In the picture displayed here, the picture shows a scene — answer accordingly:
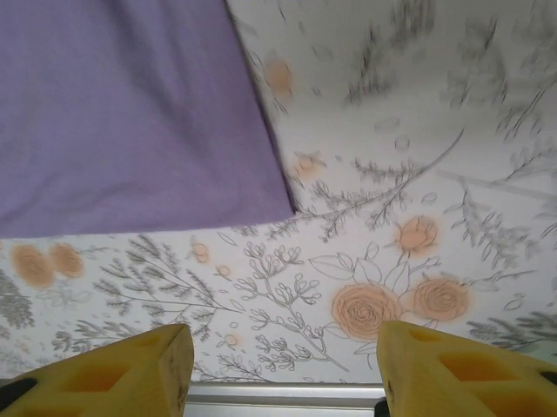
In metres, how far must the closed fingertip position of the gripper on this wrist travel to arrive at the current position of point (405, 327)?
0.032

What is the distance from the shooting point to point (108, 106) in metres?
0.201

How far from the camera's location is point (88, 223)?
237mm

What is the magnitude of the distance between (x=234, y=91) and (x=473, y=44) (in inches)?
4.32

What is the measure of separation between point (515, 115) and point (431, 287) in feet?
0.301

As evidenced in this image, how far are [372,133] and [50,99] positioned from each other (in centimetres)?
19.8

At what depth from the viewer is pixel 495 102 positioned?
0.470 feet

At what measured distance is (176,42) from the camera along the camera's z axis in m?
0.176

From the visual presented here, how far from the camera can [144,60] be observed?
18.4 centimetres

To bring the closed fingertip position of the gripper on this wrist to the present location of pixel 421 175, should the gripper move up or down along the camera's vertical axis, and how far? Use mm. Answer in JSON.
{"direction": "up", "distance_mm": 51}

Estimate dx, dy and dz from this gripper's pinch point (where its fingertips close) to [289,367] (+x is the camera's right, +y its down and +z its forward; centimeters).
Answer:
(0.4, 7.1, 13.3)

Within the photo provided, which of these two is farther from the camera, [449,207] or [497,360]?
[449,207]

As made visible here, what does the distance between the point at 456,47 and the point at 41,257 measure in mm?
310

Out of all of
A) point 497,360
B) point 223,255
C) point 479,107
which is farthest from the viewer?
point 223,255

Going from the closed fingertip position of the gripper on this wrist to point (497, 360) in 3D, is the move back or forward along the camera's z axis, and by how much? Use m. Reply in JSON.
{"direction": "back", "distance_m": 0.026}

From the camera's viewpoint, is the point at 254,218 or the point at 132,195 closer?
the point at 254,218

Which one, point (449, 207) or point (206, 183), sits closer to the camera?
point (449, 207)

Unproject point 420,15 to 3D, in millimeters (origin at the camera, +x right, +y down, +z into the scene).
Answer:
(59, -81, 141)

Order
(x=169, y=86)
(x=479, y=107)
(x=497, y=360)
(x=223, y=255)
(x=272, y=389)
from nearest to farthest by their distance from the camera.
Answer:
(x=497, y=360) < (x=479, y=107) < (x=169, y=86) < (x=223, y=255) < (x=272, y=389)

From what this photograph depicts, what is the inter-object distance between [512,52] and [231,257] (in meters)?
0.173

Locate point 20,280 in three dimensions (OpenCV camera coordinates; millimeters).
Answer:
(-219, 61, 283)

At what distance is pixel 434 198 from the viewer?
0.164m

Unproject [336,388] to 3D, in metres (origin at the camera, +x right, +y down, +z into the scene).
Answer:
(0.036, 0.119, 0.221)

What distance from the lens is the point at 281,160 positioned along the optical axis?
18.1cm

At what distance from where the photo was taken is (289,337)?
0.218 meters

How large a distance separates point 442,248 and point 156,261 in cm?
17.8

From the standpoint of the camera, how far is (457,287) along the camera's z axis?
0.175 m
